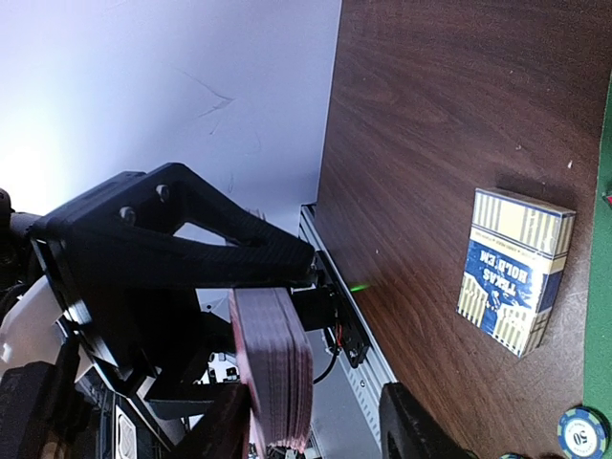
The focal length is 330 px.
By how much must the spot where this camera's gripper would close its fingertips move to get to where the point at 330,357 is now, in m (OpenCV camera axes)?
(0.033, 0.176, 0.455)

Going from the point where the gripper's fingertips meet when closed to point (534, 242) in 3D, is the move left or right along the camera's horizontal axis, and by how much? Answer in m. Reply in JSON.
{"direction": "right", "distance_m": 0.120}

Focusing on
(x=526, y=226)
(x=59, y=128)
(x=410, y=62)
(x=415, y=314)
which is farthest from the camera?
(x=59, y=128)

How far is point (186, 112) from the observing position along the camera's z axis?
463 mm

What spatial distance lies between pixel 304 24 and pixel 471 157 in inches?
13.60

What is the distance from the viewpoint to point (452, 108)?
0.735ft

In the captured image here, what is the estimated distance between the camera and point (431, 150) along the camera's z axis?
0.257 meters

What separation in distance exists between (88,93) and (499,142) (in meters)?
0.533

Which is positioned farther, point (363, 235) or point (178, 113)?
point (178, 113)

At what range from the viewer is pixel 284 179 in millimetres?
586

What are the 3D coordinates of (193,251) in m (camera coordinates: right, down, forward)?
(-0.035, 0.007, 0.093)

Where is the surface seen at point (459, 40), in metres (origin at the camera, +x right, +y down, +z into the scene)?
(0.113, -0.142, 0.200)

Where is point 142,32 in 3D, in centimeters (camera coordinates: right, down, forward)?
(-24.4, -28.2, 36.6)

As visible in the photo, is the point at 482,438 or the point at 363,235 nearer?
the point at 482,438

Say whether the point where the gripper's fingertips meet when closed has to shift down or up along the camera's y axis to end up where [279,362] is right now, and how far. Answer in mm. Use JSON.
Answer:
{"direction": "up", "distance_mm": 20}

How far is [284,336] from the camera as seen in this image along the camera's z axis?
0.259ft

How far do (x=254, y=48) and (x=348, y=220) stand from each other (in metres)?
0.289

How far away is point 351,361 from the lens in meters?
0.435

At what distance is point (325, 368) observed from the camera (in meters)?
0.562

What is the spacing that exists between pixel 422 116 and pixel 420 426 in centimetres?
25.5

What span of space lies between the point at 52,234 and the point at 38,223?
0.043ft

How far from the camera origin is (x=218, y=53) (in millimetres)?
419

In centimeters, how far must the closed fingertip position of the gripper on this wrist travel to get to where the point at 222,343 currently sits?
8.6

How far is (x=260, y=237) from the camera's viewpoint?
10.8cm

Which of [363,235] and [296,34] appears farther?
[296,34]

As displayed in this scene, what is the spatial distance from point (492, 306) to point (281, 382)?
16.0 cm

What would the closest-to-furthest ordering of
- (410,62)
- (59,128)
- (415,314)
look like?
(410,62)
(415,314)
(59,128)
